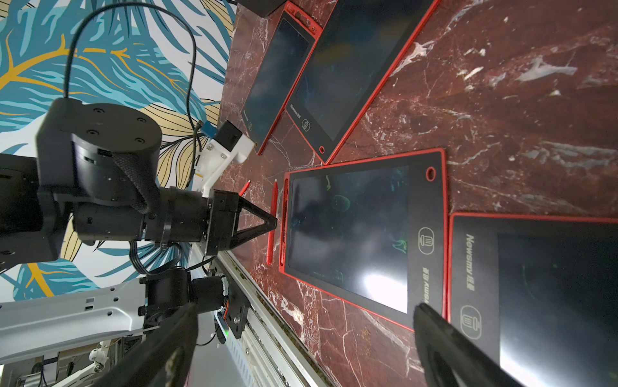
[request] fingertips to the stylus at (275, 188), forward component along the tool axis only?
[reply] ~26.4cm
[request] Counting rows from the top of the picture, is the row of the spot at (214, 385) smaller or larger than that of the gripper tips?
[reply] larger
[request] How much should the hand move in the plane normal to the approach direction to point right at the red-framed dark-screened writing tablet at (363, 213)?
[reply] right by 6.2cm, then down by 3.4cm
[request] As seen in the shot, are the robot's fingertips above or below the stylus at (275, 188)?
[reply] below
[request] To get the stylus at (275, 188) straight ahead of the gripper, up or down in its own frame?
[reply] down
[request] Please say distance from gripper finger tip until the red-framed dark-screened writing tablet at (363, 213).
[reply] ~15.1cm
